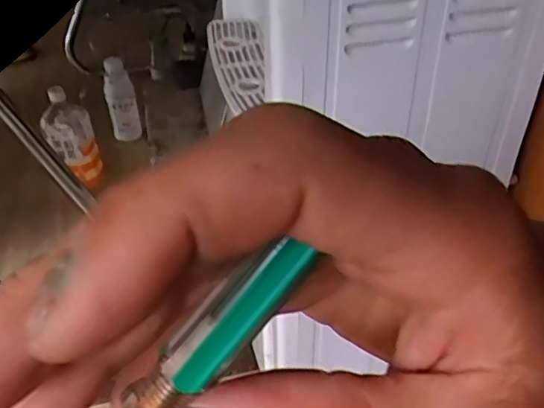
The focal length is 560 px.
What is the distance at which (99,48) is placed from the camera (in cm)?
166.3

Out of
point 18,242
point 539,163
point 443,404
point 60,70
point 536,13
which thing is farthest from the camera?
point 60,70

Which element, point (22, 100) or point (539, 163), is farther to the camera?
point (22, 100)

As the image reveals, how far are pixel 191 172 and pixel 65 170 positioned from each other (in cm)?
95.2

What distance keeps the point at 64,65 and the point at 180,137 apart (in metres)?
0.523

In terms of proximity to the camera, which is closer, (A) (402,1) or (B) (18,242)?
(A) (402,1)

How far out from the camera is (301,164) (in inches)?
3.26

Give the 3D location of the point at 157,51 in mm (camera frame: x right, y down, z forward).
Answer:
(-256, -341, 1255)

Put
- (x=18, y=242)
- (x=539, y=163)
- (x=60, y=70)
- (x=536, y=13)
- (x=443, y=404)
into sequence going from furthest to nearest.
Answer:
(x=60, y=70), (x=18, y=242), (x=539, y=163), (x=536, y=13), (x=443, y=404)

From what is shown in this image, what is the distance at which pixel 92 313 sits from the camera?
7.3 cm

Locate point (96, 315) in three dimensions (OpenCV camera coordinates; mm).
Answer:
(-23, 14, 73)

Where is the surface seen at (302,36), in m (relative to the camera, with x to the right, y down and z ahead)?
(0.022, -0.122, 0.409)

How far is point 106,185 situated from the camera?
44.26 inches

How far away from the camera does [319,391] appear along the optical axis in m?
0.107

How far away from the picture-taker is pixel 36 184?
1137 millimetres

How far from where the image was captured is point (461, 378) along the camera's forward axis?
0.360ft

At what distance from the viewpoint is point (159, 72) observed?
1.281 m

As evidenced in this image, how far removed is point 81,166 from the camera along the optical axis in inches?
42.50

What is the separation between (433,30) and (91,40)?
4.733 ft

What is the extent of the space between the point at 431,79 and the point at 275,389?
39.1 cm

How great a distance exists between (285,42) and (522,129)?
0.212 meters

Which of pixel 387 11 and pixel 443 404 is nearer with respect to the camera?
pixel 443 404

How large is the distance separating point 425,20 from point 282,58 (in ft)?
0.358
